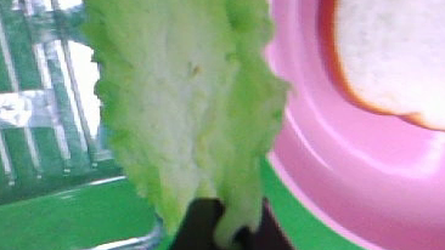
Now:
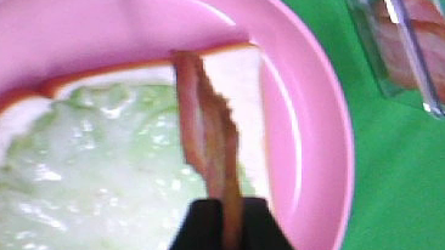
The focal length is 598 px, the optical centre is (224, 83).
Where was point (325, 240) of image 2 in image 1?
out of view
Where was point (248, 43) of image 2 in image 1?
out of view
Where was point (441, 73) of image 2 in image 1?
out of view
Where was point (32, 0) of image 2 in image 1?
out of view
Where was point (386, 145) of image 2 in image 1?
out of view
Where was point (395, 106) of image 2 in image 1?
out of view
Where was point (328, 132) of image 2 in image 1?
out of view
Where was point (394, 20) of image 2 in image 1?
out of view
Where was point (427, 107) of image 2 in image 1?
out of view
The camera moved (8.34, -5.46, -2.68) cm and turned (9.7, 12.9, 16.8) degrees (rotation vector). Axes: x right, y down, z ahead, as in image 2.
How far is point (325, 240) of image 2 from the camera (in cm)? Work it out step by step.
Match in image 1: out of view, so can't triangulate
Depth ~ 30.2 cm
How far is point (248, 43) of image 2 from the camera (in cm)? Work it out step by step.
Match in image 1: out of view, so can't triangulate
Depth ~ 28.9 cm
